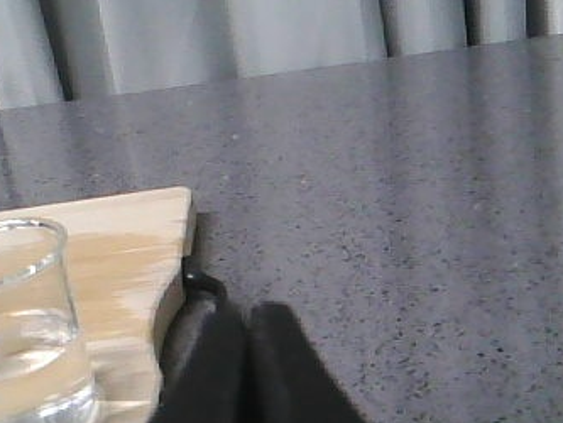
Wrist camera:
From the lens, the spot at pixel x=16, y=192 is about 533 millimetres away.
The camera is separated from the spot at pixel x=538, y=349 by 302 millimetres.
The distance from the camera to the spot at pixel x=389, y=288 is 354 millimetres.
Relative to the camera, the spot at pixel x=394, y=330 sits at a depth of 324 millimetres.
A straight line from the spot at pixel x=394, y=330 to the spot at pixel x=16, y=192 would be 305 millimetres long.
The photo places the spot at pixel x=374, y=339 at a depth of 320 millimetres.
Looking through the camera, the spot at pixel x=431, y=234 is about 396 millimetres away.
